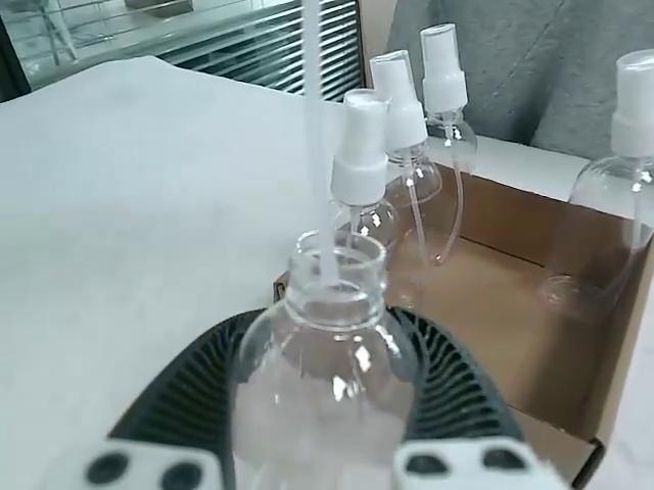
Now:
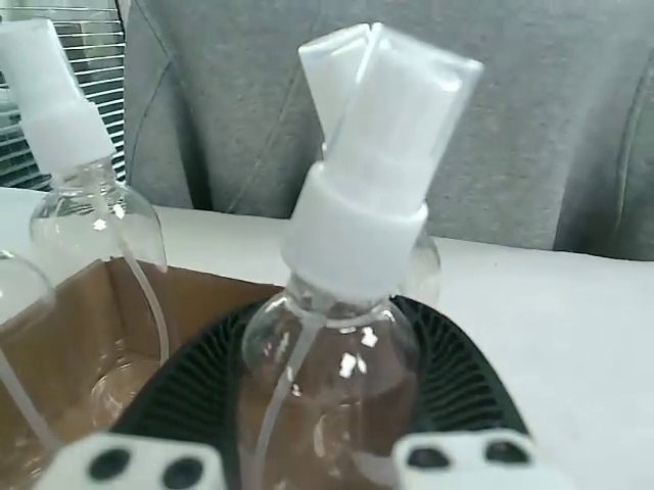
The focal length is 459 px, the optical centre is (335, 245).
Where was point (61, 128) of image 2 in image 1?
[449, 91]
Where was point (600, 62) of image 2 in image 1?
out of view
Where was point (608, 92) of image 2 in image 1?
out of view
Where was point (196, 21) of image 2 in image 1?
out of view
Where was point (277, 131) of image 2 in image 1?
[521, 66]
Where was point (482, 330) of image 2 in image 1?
out of view
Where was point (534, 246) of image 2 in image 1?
out of view
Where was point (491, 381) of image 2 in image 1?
on the gripper
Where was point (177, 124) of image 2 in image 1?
hidden
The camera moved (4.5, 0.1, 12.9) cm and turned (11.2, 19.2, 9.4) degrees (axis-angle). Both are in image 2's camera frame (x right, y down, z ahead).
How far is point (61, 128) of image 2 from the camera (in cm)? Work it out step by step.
In image 1: (449, 91)
Lens distortion: small
With the camera's turn undone = (449, 91) rotated by (-11.2, -19.2, -9.4) degrees = (274, 185)
Disparity in x = 274 - 61 = 213 px
Pixels from centre = 274 - 335 = -61 px
Depth = (focal length * move right - pixels from centre * move ahead) / disparity = (459 * 4.5 - (-61) * 12.9) / 213 = (2065.5 - (-786.9)) / 213 = 2852.4 / 213 = 13.4 cm
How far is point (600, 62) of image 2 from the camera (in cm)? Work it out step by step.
In image 1: out of view, so can't triangulate
Depth by eye ~ 32.0 cm
